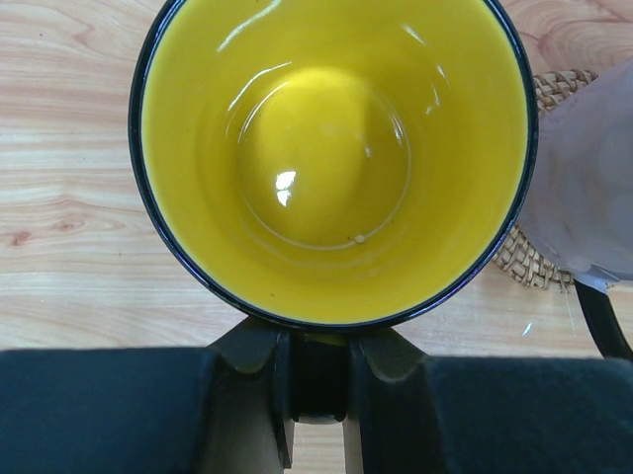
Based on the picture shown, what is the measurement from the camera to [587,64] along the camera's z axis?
18.8 centimetres

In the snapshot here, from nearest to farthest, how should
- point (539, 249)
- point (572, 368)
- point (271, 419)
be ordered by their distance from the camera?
point (572, 368)
point (271, 419)
point (539, 249)

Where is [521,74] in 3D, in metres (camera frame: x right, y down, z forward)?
(0.045, -0.037, 0.086)

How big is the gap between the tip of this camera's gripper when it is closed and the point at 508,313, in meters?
0.100

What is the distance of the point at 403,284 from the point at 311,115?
0.222 ft

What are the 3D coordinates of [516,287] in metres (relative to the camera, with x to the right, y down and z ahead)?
(0.094, 0.023, 0.187)

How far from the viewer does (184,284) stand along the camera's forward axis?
183 millimetres

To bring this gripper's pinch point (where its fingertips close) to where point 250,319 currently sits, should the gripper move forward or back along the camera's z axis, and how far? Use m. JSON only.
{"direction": "back", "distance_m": 0.048}

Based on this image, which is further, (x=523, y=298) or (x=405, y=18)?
(x=523, y=298)

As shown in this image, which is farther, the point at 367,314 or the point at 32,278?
the point at 32,278

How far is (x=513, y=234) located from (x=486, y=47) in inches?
4.44

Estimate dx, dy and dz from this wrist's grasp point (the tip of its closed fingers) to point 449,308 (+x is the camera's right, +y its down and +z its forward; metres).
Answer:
(0.062, 0.014, 0.037)

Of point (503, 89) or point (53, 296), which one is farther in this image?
point (53, 296)

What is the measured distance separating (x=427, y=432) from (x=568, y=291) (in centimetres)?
17.8

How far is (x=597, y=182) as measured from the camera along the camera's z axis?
0.378 ft

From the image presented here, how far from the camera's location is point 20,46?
0.181m

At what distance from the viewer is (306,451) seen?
184mm

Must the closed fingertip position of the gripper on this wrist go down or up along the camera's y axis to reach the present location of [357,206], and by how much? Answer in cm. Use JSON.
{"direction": "up", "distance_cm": 3.0}

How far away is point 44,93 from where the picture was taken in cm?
18.2

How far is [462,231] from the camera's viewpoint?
3.94 inches

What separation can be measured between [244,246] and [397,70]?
7.0 cm

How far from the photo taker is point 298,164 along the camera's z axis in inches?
5.26

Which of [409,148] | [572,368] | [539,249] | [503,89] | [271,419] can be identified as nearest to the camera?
[572,368]

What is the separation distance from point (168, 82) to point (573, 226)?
0.135 m

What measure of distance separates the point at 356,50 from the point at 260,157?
0.046 meters

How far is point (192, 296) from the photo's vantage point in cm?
18.3

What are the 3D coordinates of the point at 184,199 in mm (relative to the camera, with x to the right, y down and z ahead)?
(-35, -10, 98)
